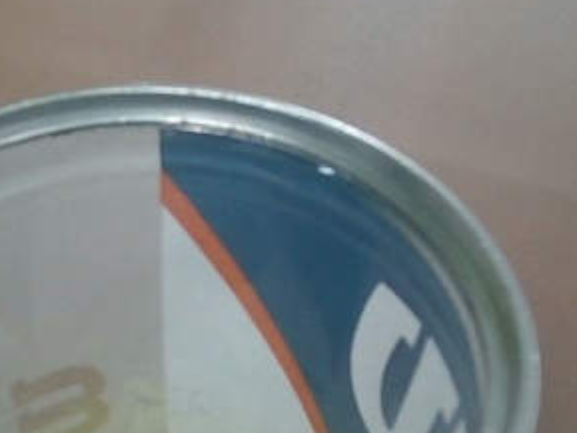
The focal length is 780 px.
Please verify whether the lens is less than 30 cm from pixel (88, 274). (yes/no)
Yes
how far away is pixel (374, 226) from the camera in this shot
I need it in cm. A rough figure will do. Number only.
13
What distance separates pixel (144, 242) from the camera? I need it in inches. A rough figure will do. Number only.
6
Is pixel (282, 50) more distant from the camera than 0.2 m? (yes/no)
Yes
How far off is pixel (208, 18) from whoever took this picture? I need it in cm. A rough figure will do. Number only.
53
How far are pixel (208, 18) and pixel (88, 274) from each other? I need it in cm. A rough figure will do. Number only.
41
